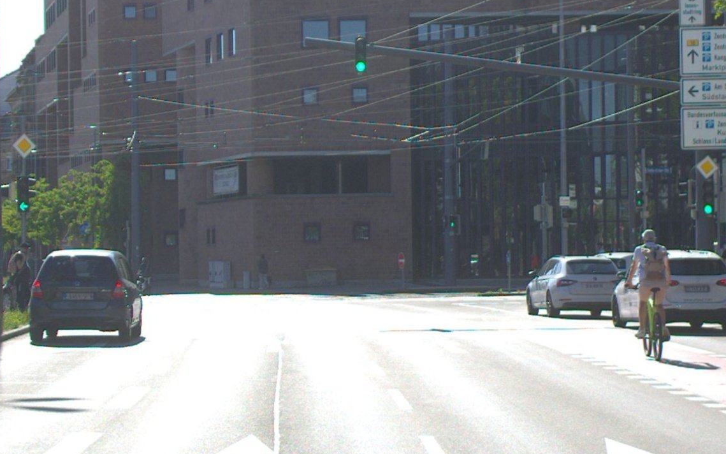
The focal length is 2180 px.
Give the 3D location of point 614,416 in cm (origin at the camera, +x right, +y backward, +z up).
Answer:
(237, -2056, -177)

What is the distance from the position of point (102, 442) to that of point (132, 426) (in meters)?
1.44

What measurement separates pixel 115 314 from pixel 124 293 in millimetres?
369

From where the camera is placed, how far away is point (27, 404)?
20930 millimetres

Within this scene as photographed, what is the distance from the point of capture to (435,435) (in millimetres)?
18128

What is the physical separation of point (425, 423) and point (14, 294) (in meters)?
23.8

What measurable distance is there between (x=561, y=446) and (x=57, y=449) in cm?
396

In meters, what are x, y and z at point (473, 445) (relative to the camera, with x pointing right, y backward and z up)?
(0.87, -17.24, -1.72)

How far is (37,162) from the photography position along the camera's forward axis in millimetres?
49502

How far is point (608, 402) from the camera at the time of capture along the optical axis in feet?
72.9

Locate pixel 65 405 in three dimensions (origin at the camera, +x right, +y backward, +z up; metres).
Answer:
(-2.90, -21.36, -1.73)

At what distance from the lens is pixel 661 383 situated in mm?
25899

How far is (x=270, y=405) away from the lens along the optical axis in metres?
21.5

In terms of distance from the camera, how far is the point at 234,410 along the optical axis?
67.4ft

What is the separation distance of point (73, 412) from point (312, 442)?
3682 mm

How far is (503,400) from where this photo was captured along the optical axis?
886 inches

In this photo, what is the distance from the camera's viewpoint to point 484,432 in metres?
18.6
